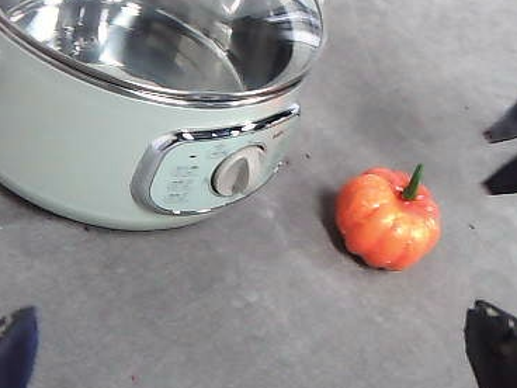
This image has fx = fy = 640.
### Claim one: the orange pumpkin is longer than the pot @ [70, 100]. Claim two: the orange pumpkin is shorter than the pot @ [70, 100]. Which one can be accepted, claim one or claim two?
Claim two

### Is it false that the orange pumpkin is smaller than the pot @ [70, 100] in real life?
No

### Once the photo is flipped top to bottom, which side of the frame holds the orange pumpkin, left or right?
Right

